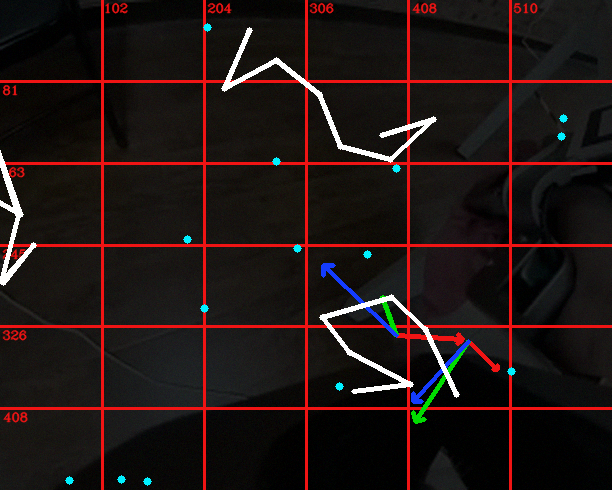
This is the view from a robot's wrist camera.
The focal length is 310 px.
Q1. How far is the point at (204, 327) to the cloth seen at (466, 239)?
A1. Around 62.6cm.

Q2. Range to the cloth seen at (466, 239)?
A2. Around 23.3cm.

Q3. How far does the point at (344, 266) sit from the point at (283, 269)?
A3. Around 15.1cm.

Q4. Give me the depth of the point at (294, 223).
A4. Around 83.8cm.

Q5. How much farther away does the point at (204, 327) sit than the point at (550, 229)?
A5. Around 59.8cm.

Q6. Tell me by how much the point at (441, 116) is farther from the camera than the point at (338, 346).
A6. Around 34.9cm.

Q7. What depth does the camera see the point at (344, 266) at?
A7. Around 81.7cm.

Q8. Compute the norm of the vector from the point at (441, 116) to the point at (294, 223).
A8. Around 74.9cm.

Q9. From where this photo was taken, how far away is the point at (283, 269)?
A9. Around 79.1cm.

